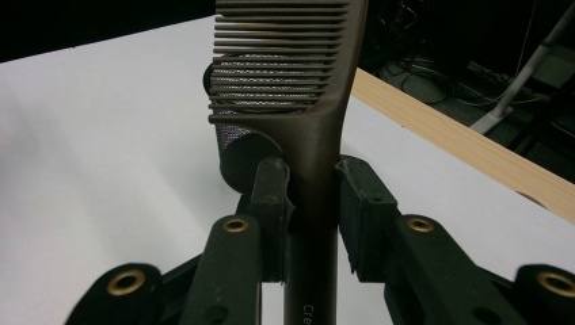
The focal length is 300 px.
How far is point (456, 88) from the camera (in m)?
1.596
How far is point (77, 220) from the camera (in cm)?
24.0
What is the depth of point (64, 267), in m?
0.213
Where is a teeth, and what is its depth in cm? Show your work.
Pixel: (278, 37)
Endpoints: (216, 56), (334, 56)
Apparent span = 334 − 216 = 118 px
True span ≈ 3.9 cm
Depth = focal length × true span / apparent span = 300 × 3.9 / 118 = 9.9 cm
